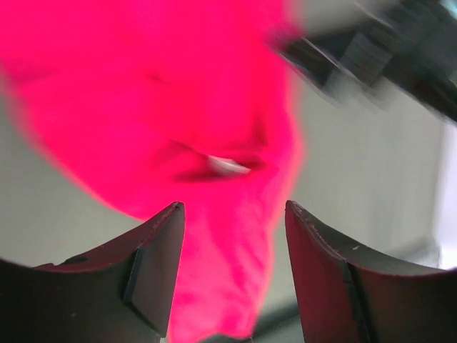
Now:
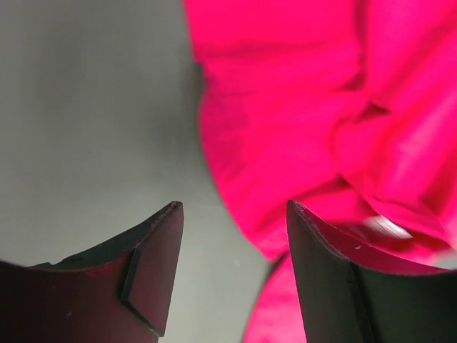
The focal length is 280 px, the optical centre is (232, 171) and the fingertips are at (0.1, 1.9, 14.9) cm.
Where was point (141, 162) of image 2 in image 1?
out of view
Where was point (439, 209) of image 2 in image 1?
[266, 142]
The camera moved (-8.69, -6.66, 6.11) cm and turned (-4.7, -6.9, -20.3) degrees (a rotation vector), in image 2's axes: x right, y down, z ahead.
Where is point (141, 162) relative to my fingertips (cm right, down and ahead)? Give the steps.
In image 1: out of view, so can't triangulate
Depth by eye ≈ 15.6 cm
Right of the camera = (x - centre x) * depth / focal length = (141 - 232) * 15.6 / 280 = -5.1 cm
Down from the camera = (y - centre y) * depth / focal length = (162 - 171) * 15.6 / 280 = -0.5 cm
Offset = (right, down, depth) - fingertips = (-5.1, -0.5, 15.6) - (0.1, 1.9, 14.9) = (-5.2, -2.4, 0.7) cm
Between the fingers? no
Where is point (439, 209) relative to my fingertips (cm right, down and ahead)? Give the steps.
In image 1: (266, 142)
Lens distortion: small
Without the rotation = (266, 142) rotated by (4.7, 6.9, 20.3) degrees = (313, 138)
Parallax in x = 313 - 439 = -126 px
Pixels from centre = 313 - 232 = 81 px
Depth = (focal length * move right - pixels from centre * move ahead) / parallax = (280 * (-8.69) - 81 * 6.11) / (-126) = (-2433.2 - 494.91) / (-126) = -2928.11 / (-126) = 23.2 cm
Right of the camera ≈ 17.5 cm
Down from the camera ≈ 3.2 cm
Offset = (right, down, depth) - fingertips = (17.5, 3.2, 23.2) - (0.1, 1.9, 14.9) = (17.4, 1.3, 8.3) cm
Between the fingers? no
